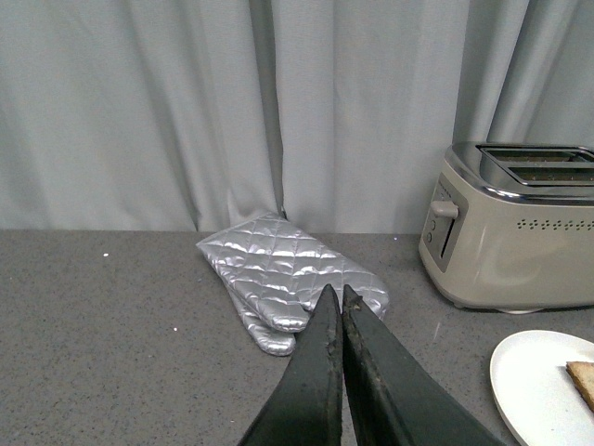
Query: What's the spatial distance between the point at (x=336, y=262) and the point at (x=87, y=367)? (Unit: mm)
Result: 327 millimeters
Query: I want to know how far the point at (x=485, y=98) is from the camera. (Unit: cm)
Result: 53.1 centimeters
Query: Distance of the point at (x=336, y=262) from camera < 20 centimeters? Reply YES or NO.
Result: NO
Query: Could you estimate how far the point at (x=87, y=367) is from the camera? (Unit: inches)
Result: 16.2 inches
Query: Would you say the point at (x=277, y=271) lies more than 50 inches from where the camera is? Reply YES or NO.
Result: NO
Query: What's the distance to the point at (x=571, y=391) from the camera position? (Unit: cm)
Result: 40.2 centimeters
